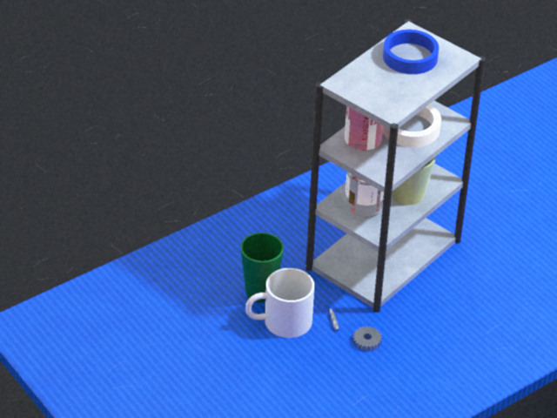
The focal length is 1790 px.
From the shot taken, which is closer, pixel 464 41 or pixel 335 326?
pixel 335 326

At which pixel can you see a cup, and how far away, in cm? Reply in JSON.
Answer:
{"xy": [259, 261], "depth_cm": 303.3}

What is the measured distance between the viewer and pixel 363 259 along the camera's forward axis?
318.3 centimetres

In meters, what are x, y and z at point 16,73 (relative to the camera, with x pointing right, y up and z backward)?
(-0.687, 0.354, -4.688)

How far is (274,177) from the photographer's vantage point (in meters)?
4.416

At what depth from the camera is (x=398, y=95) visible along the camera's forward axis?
2.887 metres

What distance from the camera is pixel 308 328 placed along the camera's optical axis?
306.5 centimetres

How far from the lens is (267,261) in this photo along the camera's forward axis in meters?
3.034

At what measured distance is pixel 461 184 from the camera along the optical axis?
3.142 metres

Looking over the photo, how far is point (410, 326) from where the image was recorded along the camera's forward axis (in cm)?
308.3

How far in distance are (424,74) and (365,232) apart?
0.296 meters

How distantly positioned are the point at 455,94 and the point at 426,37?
5.666ft

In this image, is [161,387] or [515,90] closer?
[161,387]

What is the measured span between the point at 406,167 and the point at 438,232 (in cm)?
31.2

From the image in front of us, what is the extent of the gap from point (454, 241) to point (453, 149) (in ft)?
0.865

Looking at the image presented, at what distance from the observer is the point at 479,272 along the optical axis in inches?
125.49

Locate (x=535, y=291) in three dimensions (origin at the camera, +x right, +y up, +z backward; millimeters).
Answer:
(453, -145, -3156)

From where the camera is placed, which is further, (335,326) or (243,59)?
(243,59)
